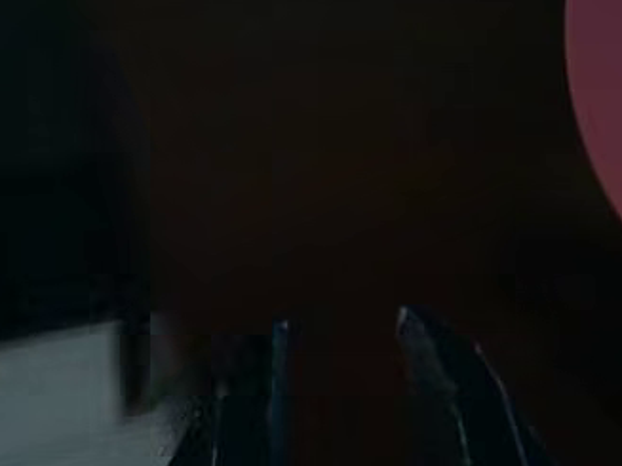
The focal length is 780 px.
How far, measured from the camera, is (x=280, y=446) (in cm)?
8.1

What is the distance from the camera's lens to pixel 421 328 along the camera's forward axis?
4.05 inches

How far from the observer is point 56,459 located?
867mm

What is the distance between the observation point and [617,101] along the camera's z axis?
0.205m

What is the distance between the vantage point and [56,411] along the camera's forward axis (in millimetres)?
909
